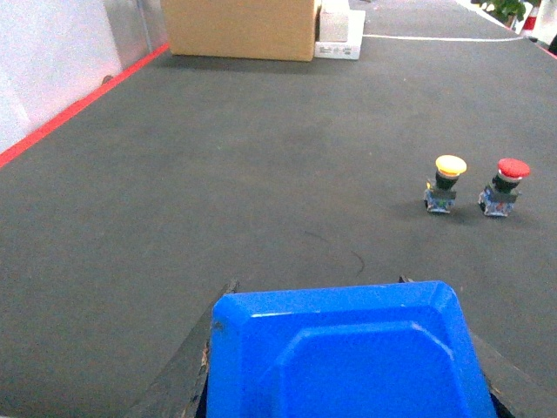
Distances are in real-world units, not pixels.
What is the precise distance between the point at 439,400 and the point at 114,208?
55.3cm

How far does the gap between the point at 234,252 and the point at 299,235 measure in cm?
9.1

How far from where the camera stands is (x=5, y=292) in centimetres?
41.1

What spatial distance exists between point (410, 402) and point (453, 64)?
1232 millimetres

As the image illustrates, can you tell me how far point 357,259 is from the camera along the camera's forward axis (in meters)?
0.451

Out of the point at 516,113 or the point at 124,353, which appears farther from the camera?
the point at 516,113

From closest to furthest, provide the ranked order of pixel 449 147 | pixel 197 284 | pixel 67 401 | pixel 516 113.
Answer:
pixel 67 401
pixel 197 284
pixel 449 147
pixel 516 113

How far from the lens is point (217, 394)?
62 millimetres

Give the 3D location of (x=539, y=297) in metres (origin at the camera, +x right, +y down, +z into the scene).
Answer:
(0.292, 0.093, 0.405)

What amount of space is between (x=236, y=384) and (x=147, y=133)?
2.428 ft

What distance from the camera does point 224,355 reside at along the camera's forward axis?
0.064 meters

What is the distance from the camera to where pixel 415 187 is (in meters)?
0.568

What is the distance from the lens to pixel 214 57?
1099 millimetres

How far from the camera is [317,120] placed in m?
0.766

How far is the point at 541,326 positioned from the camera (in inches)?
14.83

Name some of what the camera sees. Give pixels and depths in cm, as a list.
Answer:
- bench [218,173]: 60.2 cm

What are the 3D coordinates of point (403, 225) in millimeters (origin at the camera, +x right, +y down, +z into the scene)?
(165, 11, 499)

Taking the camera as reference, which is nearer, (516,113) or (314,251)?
(314,251)
